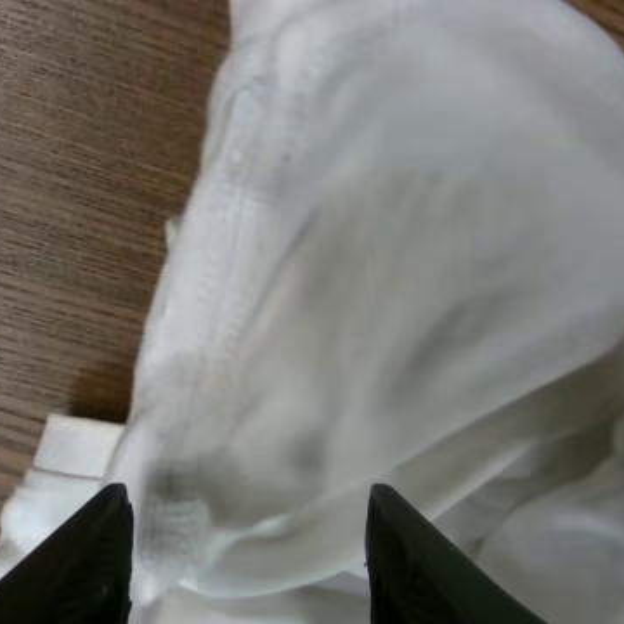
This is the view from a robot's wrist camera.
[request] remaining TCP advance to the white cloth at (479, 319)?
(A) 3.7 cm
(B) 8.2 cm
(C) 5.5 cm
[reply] (C)
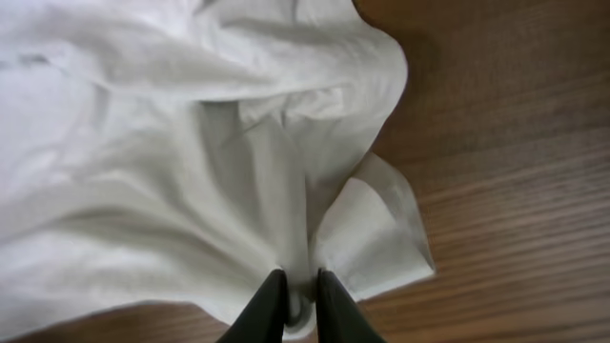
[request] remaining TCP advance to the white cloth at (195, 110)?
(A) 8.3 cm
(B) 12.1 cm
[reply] (B)
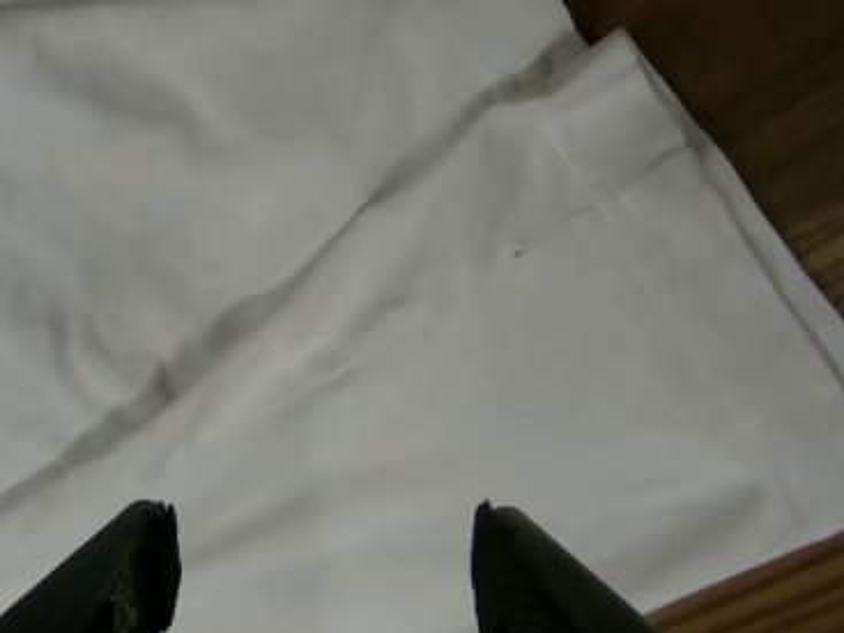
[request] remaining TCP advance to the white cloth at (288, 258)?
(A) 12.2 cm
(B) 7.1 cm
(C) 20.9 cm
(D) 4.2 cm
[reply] (A)
